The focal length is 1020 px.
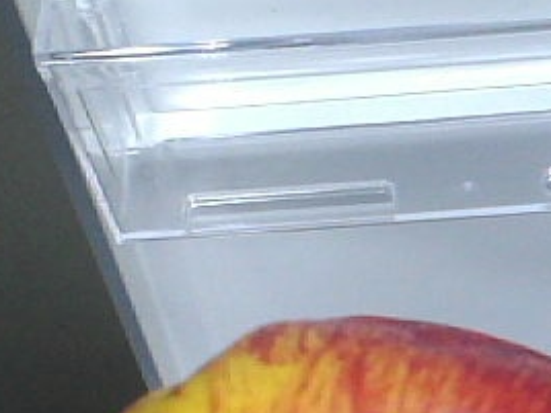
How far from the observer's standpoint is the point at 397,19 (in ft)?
1.354

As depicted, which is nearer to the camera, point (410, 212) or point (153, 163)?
point (410, 212)

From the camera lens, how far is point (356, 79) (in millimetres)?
420

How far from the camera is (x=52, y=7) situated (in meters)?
0.366

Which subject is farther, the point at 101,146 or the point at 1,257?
the point at 1,257

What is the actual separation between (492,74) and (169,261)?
17.4cm

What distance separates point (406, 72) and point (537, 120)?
0.058 m

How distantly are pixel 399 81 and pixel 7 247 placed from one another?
1.735 meters

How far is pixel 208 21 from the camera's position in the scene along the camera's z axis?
419mm

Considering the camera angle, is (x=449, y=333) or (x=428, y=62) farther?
(x=428, y=62)

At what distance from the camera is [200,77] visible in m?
0.416

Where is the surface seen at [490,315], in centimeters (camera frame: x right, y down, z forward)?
(11.6, 5.9, 53.8)

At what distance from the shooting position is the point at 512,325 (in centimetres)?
54.3

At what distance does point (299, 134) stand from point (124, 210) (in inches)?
2.99

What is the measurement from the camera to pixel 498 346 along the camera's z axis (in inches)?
4.02

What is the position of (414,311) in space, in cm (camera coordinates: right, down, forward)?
(7.3, 5.6, 53.4)

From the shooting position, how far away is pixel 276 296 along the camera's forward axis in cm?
52.6

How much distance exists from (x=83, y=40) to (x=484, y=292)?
0.818 ft

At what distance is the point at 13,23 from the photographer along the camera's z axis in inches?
15.74

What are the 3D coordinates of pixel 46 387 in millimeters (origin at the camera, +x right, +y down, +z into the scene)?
(-386, 309, 1776)

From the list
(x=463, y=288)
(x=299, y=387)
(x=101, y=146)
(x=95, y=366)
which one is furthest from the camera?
(x=95, y=366)

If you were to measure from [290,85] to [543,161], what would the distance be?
108mm

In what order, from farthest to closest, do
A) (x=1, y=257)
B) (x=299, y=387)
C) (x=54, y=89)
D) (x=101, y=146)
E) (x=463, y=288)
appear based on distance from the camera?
(x=1, y=257), (x=463, y=288), (x=101, y=146), (x=54, y=89), (x=299, y=387)
